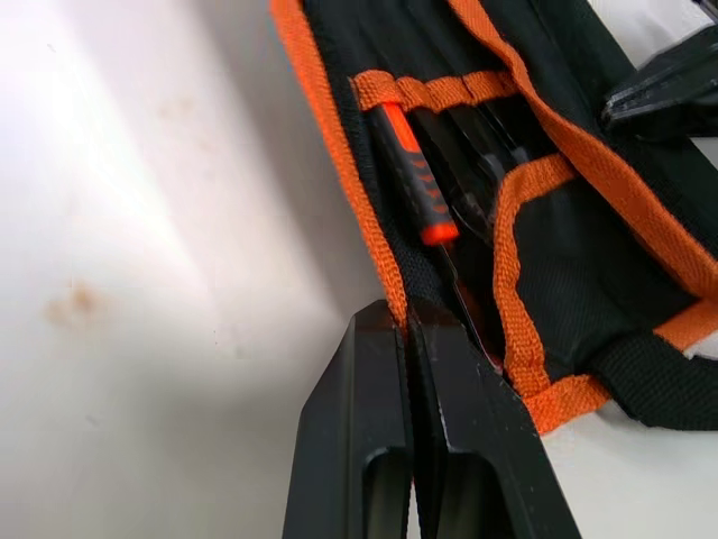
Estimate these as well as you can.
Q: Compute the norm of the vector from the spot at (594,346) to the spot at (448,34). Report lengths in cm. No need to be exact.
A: Close to 10 centimetres.
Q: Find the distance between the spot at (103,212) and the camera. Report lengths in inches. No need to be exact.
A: Maybe 4 inches.
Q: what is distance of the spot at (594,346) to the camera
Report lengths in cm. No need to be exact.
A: The spot at (594,346) sits about 11 centimetres away.
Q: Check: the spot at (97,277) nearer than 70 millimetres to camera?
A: No
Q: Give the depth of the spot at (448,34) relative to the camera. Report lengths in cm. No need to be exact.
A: I'd say 14 centimetres.
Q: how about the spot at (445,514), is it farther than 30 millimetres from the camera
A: Yes
